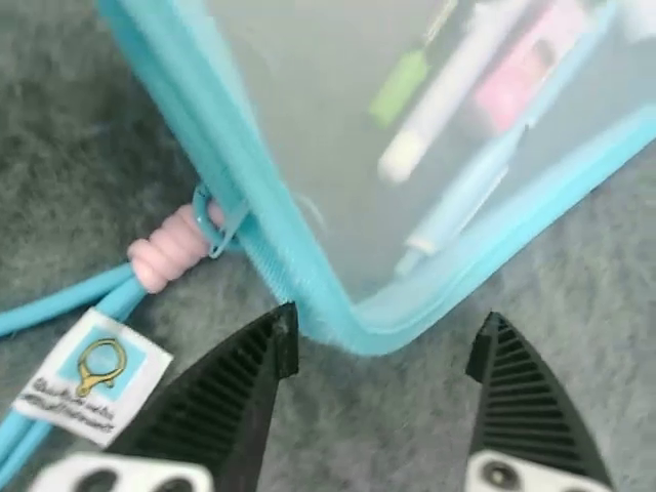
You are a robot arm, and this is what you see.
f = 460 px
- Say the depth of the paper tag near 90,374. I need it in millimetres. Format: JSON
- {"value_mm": 132}
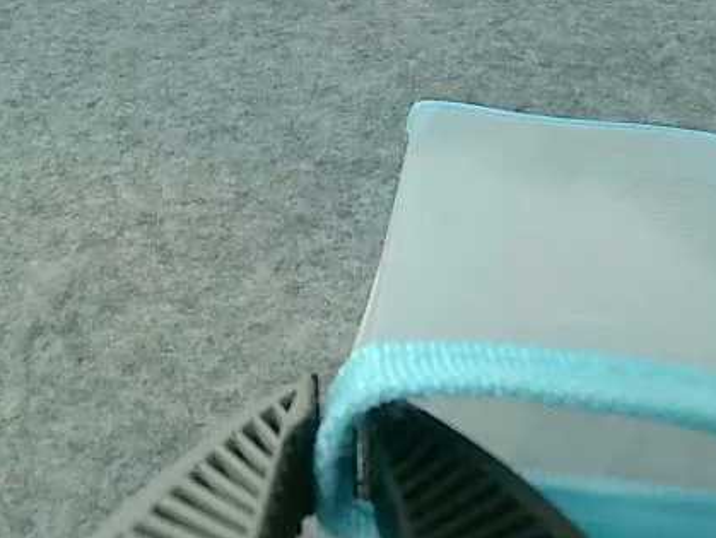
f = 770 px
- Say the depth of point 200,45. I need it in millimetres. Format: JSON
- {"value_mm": 330}
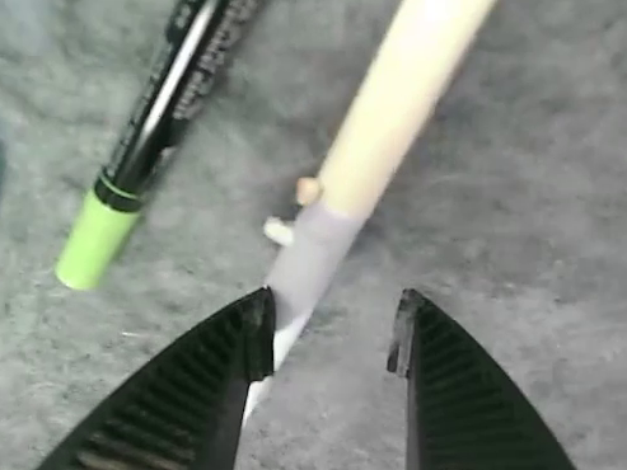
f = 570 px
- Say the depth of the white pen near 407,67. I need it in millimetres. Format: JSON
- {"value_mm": 93}
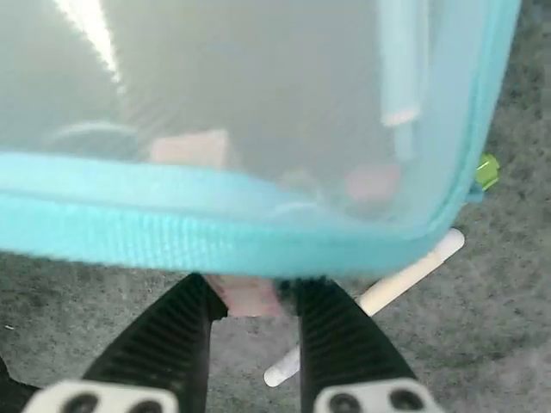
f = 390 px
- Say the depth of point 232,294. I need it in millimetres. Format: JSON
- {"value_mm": 121}
